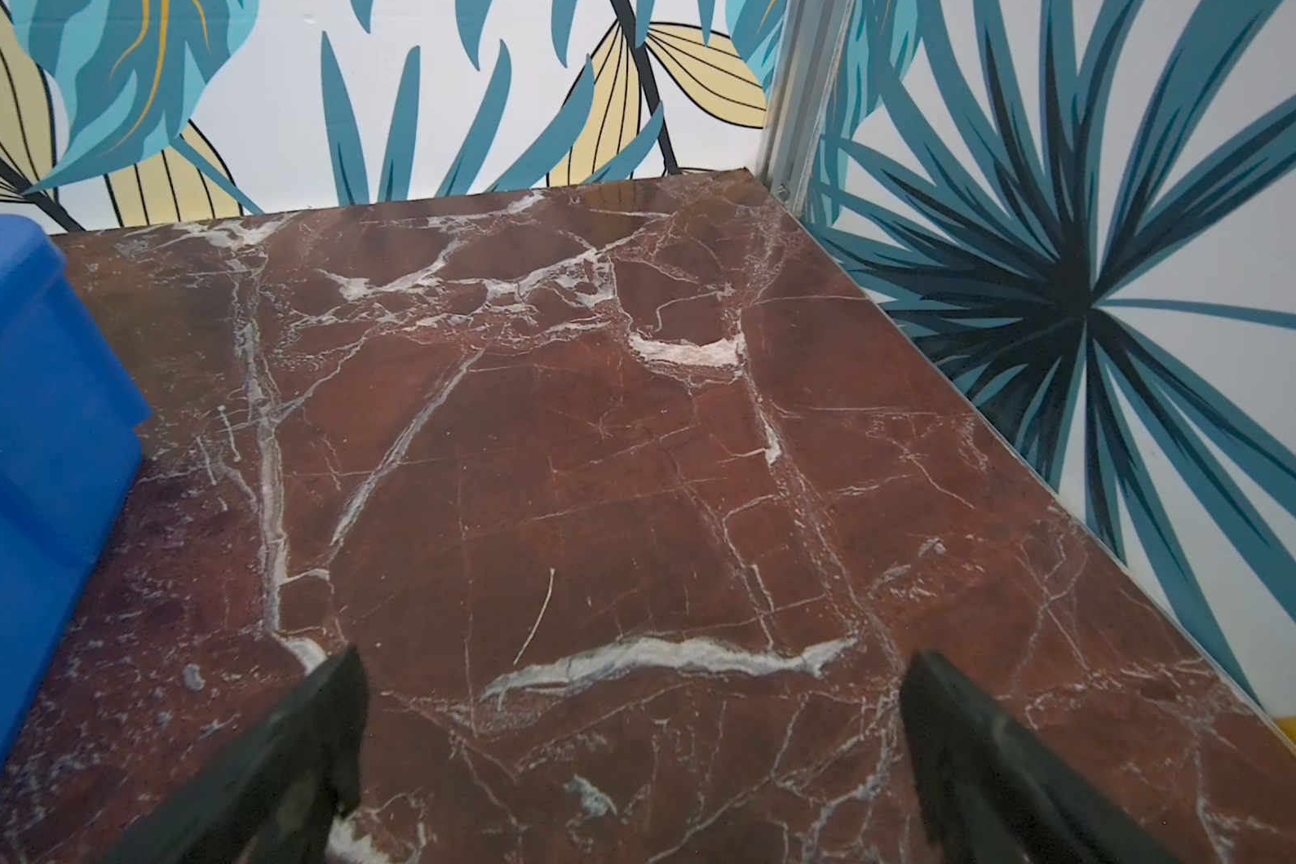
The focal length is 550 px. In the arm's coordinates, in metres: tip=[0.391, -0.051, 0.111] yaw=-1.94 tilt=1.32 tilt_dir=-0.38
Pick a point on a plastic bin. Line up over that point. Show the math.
Plastic bin: pixel (4, 406)
Going straight down, the gripper lands at: (609, 828)
Offset right in the picture ≈ -0.183 m
Offset up in the picture ≈ 0.079 m
Picture right, in the arm's axes = (cos(yaw), sin(yaw)) = (cos(-1.94), sin(-1.94)) = (-0.361, -0.933)
Picture up, in the arm's axes = (-sin(yaw), cos(yaw)) = (0.933, -0.361)
Move = offset right · picture right + offset up · picture up = -0.183 · (-0.361, -0.933) + 0.079 · (0.933, -0.361) = (0.140, 0.142) m
Goal = tip + move = (0.391, -0.051) + (0.140, 0.142) = (0.531, 0.091) m
Distance to move = √(0.140² + 0.142²) = 0.199 m
Already lined up (within 0.02 m)? 0.199 ≥ 0.02, so no
